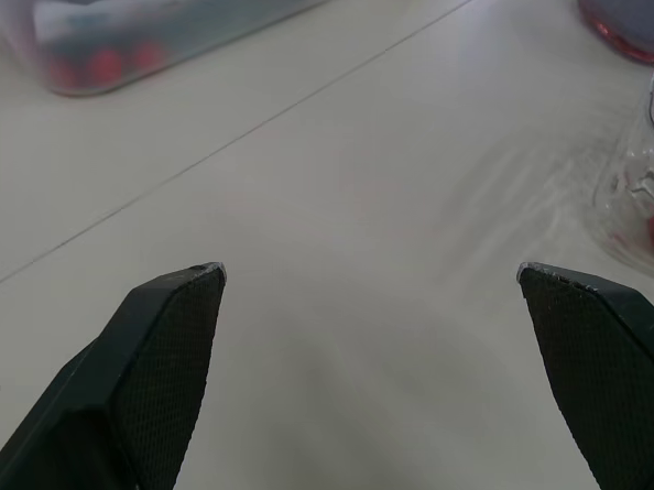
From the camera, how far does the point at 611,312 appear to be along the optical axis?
0.226 ft

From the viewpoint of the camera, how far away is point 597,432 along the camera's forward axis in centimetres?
7.2

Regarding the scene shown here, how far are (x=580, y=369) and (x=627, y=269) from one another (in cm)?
21.6

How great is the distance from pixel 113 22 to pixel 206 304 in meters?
0.30

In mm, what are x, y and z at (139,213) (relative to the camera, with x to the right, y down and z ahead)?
(-112, -19, 260)

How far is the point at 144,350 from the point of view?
6.3cm

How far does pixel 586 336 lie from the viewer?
75 mm

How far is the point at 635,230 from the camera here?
0.27m

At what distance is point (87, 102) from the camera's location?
1.074ft

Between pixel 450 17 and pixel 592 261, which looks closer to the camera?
pixel 592 261

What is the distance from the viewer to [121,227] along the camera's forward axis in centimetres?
25.2

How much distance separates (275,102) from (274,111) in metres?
0.01

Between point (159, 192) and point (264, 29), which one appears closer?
point (159, 192)

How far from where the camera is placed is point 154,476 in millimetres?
65

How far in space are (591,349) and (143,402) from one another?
7.3 centimetres

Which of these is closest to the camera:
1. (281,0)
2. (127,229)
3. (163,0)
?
(127,229)

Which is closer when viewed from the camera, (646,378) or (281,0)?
(646,378)

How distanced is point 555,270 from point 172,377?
0.08 meters

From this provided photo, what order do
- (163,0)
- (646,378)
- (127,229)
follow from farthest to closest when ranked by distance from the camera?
(163,0), (127,229), (646,378)

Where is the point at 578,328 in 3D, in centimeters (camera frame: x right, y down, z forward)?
(4.6, 1.5, 7.8)

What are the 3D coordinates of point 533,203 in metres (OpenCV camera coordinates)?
(0.134, -0.027, 0.277)

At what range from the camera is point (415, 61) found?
380 millimetres

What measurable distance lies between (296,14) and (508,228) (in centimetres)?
30.7
